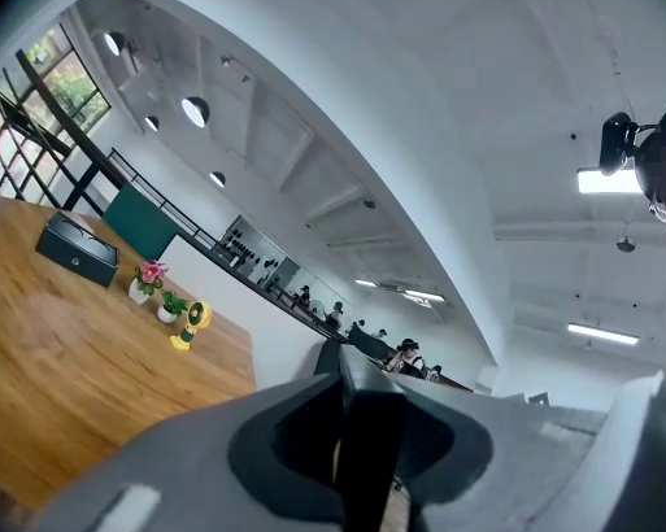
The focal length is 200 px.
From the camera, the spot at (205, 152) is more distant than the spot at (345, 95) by 3.44 metres.
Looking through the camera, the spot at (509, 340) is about 3.19 metres away.
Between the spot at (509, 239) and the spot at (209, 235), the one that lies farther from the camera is the spot at (209, 235).
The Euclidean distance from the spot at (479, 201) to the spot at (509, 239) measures 0.77 metres.
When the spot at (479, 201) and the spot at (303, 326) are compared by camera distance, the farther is the spot at (479, 201).
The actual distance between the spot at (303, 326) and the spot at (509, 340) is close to 4.76 metres.
